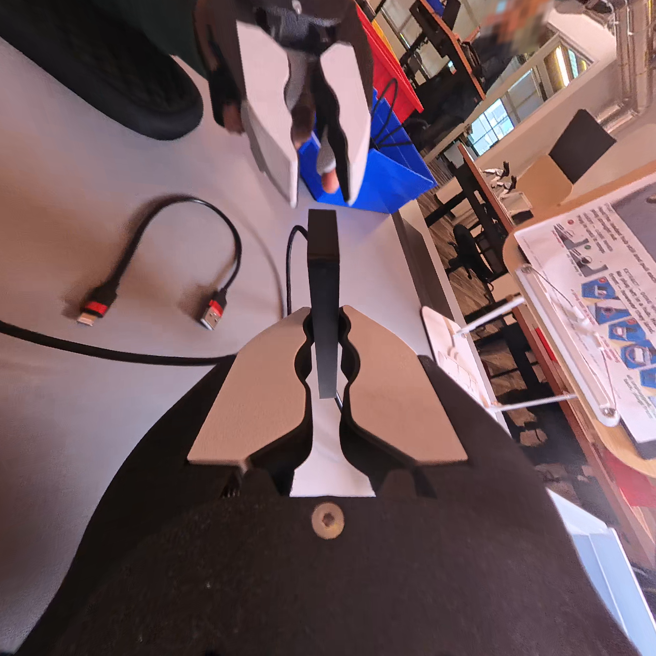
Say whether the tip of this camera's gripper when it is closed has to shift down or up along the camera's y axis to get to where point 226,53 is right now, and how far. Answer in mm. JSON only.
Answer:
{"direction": "up", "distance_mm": 136}

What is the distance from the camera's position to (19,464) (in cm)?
11.8

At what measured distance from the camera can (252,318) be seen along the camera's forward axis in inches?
9.17

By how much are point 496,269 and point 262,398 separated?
295.9cm

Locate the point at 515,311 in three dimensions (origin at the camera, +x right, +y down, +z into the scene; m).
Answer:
(1.015, -0.091, 1.487)

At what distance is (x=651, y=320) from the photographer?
0.313 m

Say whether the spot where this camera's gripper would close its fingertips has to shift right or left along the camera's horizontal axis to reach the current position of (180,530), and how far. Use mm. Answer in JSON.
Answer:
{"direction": "left", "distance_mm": 25}

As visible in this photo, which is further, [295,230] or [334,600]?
[295,230]

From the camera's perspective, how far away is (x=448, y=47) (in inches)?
99.77

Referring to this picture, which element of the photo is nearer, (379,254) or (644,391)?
(644,391)

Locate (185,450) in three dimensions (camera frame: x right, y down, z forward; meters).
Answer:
(-0.034, 0.029, 0.065)

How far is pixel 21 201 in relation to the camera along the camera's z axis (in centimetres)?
15.8

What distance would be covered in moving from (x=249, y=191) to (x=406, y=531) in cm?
33.1

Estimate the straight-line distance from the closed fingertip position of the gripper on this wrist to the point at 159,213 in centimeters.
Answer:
17.1

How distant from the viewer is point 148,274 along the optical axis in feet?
0.623

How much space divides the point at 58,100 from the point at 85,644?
0.310 meters

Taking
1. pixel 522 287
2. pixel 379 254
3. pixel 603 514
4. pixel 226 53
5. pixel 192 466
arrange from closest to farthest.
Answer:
pixel 192 466
pixel 226 53
pixel 522 287
pixel 379 254
pixel 603 514

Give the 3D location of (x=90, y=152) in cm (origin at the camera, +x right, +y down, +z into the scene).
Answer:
(-17.2, -12.7, 19.9)

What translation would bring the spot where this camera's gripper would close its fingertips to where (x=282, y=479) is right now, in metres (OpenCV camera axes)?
(-0.030, 0.111, 0.041)

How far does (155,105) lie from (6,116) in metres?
0.101

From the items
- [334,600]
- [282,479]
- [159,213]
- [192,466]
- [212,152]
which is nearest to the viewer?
[334,600]

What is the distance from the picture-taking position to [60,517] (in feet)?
0.390

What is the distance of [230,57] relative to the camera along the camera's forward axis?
0.476ft

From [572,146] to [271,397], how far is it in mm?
2303

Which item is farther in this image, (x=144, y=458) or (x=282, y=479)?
(x=282, y=479)

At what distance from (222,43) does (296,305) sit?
184 millimetres

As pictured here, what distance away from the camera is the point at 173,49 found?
229 mm
